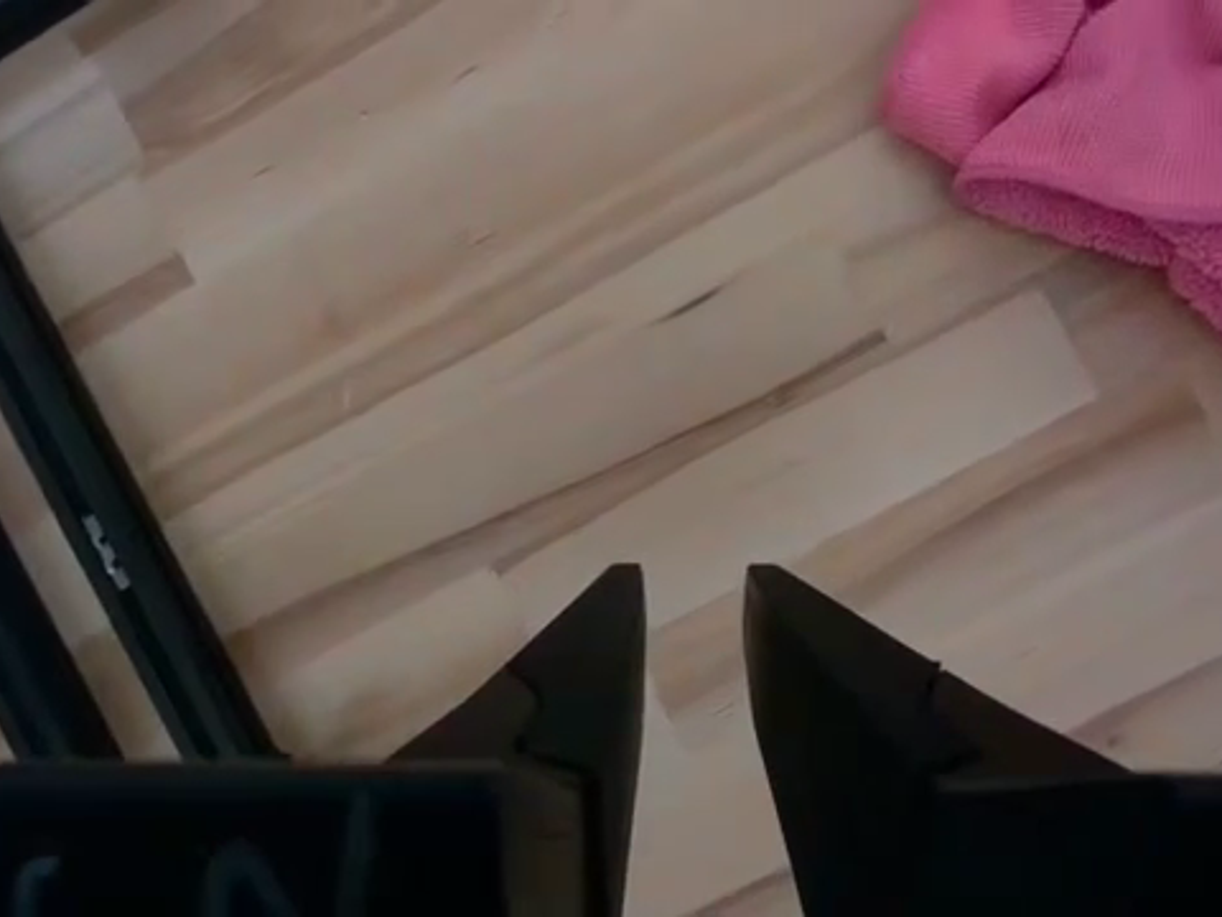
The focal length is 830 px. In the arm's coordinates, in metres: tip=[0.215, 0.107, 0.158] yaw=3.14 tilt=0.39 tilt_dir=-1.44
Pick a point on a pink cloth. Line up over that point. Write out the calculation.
Pink cloth: at (1182, 131)
Spot straight below the gripper: (680, 544)
Error right in the picture ≈ 0.144 m
Error up in the picture ≈ 0.119 m
Picture right, in the arm's axes = (cos(yaw), sin(yaw)) = (cos(3.14), sin(3.14)) = (-1.000, 0.002)
Picture up, in the arm's axes = (-sin(yaw), cos(yaw)) = (-0.002, -1.000)
Move = error right · picture right + error up · picture up = 0.144 · (-1.000, 0.002) + 0.119 · (-0.002, -1.000) = (-0.144, -0.119) m
Target = tip + move = (0.215, 0.107) + (-0.144, -0.119) = (0.071, -0.012) m
Distance to move = √((-0.144)² + (-0.119)²) = 0.187 m
Lined up before moving (within 0.02 m)? 0.187 ≥ 0.02, so no
